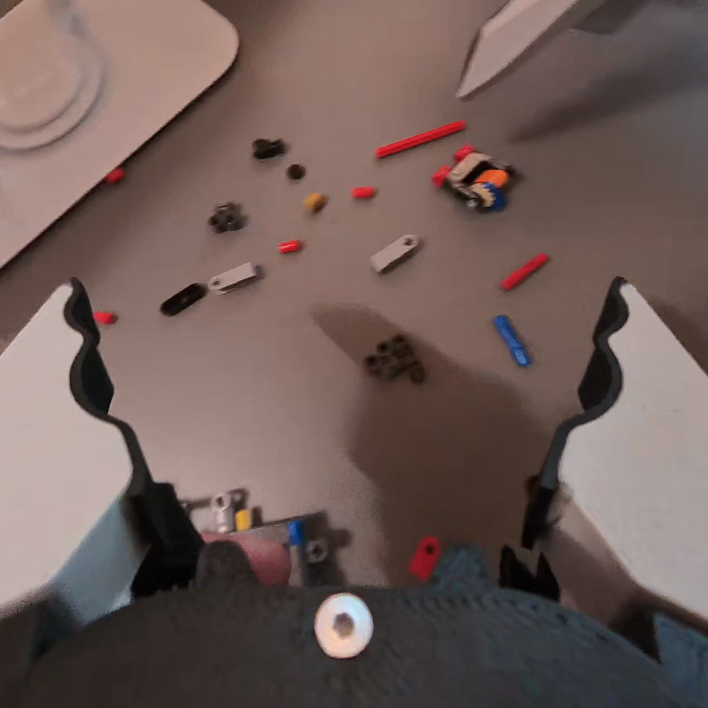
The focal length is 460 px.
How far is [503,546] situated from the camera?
19.5 cm

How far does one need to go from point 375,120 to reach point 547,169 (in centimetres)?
9.4

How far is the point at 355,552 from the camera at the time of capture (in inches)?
7.97

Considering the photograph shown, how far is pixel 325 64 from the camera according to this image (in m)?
0.25

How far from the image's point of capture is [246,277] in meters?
0.23

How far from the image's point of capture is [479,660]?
51 millimetres

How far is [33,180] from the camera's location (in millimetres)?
261

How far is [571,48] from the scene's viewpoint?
0.757 feet

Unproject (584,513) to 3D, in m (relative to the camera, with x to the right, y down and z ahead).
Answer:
(0.032, 0.021, 0.067)

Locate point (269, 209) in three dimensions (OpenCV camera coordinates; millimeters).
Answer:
(-46, -79, 239)

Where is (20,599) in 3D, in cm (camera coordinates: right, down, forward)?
(-4.0, 2.9, 5.8)

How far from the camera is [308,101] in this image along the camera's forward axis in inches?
9.78

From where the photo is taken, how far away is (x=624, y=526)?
66 mm

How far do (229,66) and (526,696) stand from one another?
31.2 centimetres
